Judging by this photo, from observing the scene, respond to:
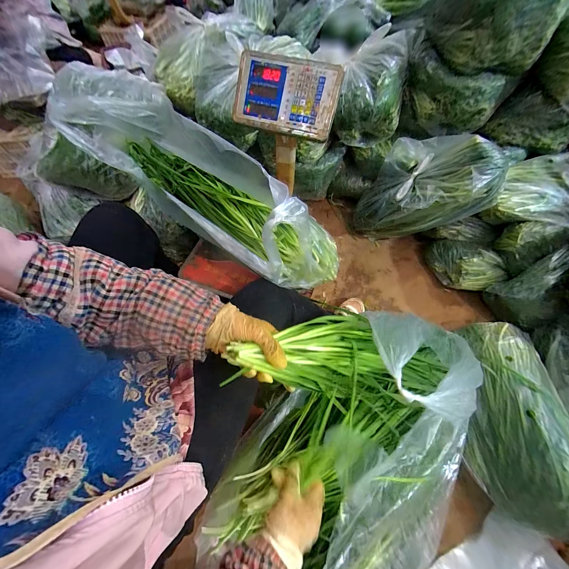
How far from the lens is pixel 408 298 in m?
0.869

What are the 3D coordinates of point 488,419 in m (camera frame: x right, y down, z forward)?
(0.496, 0.329, 0.593)

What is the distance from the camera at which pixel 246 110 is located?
24.24 inches

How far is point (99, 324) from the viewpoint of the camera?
0.985 ft

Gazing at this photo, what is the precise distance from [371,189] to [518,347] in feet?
2.182

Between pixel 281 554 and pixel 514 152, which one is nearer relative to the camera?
pixel 281 554

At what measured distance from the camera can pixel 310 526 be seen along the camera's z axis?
308 mm

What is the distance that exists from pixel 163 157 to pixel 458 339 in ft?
2.631

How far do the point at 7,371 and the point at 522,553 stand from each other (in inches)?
38.19

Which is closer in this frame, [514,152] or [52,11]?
[514,152]

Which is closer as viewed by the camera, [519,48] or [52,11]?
[519,48]

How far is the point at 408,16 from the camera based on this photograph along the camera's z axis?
107.7 cm

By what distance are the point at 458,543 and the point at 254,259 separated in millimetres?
773

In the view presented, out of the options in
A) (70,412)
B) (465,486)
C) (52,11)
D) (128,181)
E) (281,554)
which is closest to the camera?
(70,412)

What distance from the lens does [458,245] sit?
830mm

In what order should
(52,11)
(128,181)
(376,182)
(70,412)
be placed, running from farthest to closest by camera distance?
1. (52,11)
2. (376,182)
3. (128,181)
4. (70,412)

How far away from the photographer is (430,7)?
708mm

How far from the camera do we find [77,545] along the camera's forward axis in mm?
143

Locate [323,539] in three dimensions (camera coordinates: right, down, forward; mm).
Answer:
(64, 425, 408)

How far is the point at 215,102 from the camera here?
0.871 m

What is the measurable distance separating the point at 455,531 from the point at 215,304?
2.486 feet

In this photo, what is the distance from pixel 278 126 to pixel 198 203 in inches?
10.58

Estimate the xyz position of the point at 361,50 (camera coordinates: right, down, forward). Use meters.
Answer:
(0.267, -0.809, 0.844)
